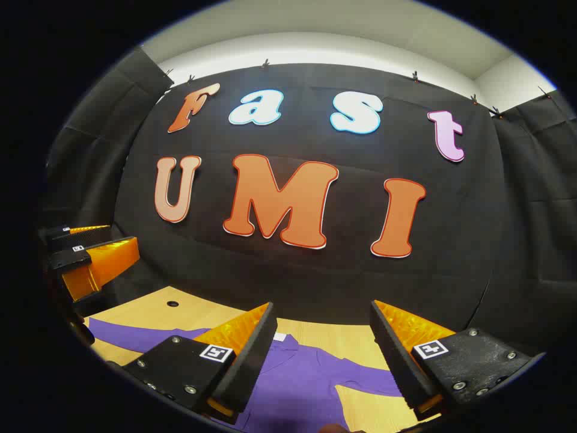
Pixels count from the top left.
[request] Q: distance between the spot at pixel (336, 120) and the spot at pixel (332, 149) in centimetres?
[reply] I'd say 13.3 cm.
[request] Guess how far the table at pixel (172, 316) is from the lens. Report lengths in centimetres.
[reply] It's 54.9 cm away.
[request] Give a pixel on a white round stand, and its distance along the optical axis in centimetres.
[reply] I can't spot any white round stand.
